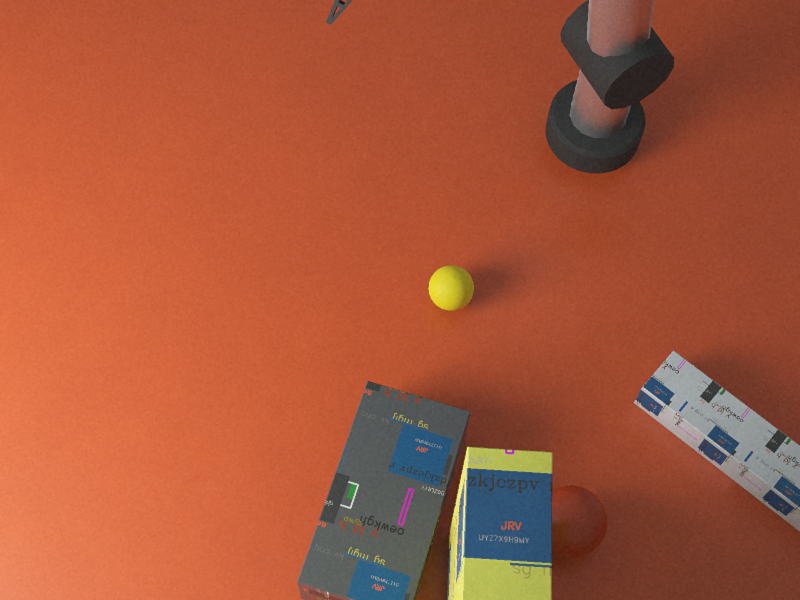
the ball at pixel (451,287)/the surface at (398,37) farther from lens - the surface at (398,37)
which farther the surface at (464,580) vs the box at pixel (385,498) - the box at pixel (385,498)
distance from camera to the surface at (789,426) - 103.8 centimetres
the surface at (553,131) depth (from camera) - 112.7 centimetres
